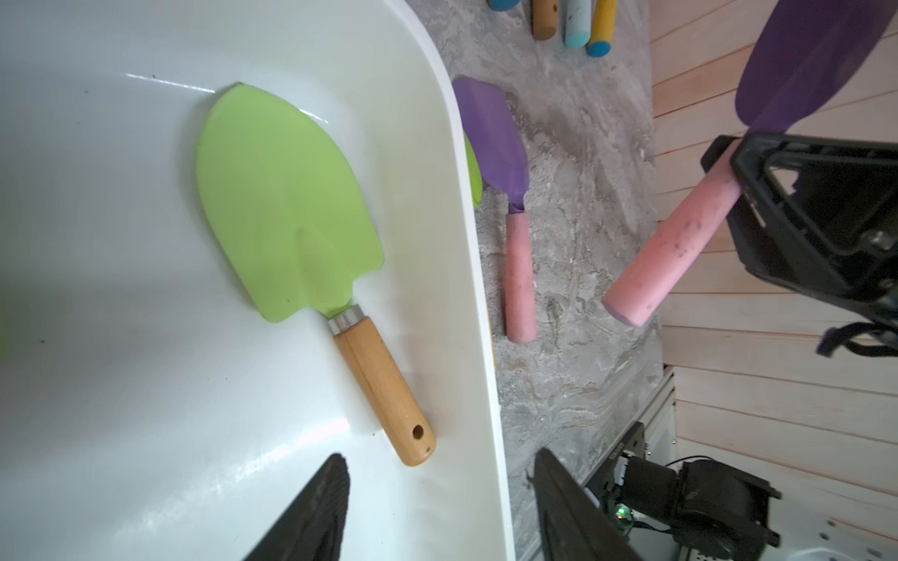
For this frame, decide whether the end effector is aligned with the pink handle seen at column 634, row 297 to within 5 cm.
No.
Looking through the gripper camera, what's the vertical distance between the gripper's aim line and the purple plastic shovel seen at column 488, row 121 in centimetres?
Moving 8.5 cm up aligns it.
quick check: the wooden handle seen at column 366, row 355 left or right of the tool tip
Confirmed: left.
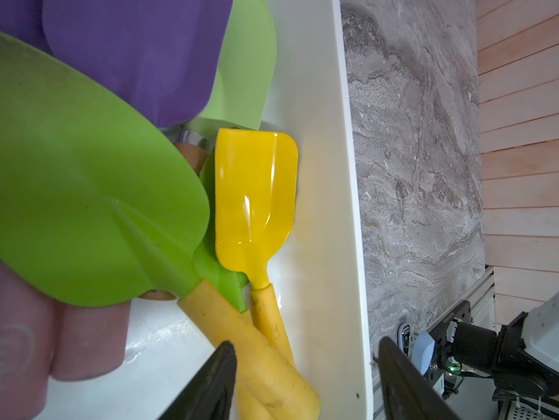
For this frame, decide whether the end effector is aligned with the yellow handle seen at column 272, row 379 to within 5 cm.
Yes.
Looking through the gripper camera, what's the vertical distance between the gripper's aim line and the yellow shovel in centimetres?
Moving 5.1 cm up aligns it.
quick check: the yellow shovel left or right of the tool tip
Confirmed: left.
